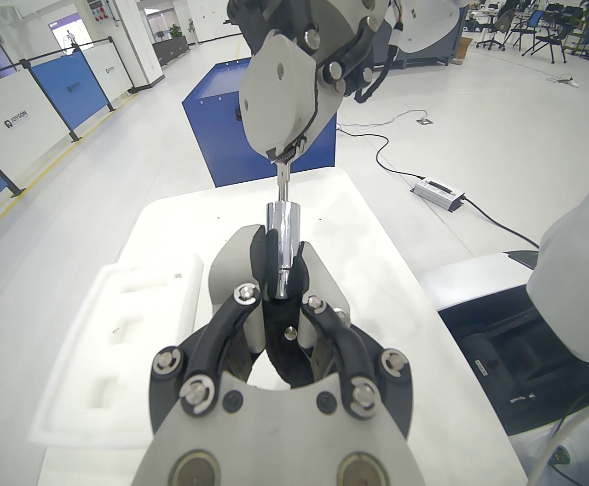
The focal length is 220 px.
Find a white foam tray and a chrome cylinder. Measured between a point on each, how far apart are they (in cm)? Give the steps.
White foam tray: pixel (134, 311), depth ≈ 36.9 cm
Chrome cylinder: pixel (283, 215), depth ≈ 12.0 cm
Difference in the image plane ≈ 28.4 cm
Depth difference = 36.9 − 12.0 = 24.9 cm
Distance = √(difference in the image plane² + depth difference²) = √(28.4² + 24.9²) = 37.8 cm
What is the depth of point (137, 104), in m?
4.032
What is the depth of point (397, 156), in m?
1.757
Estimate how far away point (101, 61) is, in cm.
376.8
